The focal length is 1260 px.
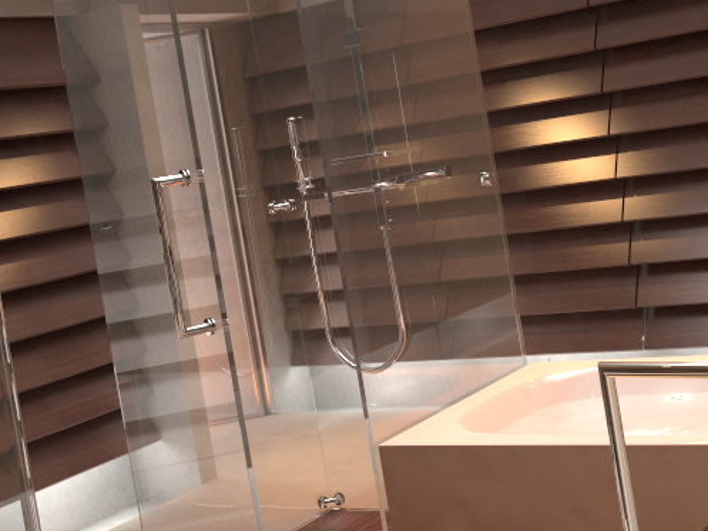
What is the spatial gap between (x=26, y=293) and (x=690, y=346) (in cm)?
273

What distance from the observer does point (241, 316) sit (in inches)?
170

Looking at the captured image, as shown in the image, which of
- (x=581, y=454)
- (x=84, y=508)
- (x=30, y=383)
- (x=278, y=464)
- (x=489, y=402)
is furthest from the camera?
(x=84, y=508)

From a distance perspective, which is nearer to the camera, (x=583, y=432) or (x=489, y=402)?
(x=583, y=432)

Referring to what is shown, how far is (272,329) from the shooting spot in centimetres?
446

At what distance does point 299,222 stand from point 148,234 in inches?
45.7

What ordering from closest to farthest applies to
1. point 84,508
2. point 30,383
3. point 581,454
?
point 581,454 < point 30,383 < point 84,508

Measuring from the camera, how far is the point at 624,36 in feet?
17.3

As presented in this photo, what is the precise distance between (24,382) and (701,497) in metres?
2.84

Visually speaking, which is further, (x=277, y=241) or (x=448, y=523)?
(x=277, y=241)

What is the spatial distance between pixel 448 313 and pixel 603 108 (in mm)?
2085

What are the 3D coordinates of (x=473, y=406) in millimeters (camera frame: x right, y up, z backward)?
(342, -399, -3622)

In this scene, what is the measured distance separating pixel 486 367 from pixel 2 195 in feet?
6.98

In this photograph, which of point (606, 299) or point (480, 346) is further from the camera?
point (606, 299)

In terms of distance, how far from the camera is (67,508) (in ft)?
17.1

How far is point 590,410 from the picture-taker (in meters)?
3.67

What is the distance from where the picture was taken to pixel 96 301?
520 centimetres

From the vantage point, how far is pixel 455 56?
12.7 feet

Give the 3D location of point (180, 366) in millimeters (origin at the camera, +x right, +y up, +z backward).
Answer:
(-455, -263, -3379)

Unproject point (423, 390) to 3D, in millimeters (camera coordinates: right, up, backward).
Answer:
(198, -351, -3586)

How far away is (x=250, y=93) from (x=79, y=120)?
0.87 metres

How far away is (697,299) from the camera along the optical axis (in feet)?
17.4

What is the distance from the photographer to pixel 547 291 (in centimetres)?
576
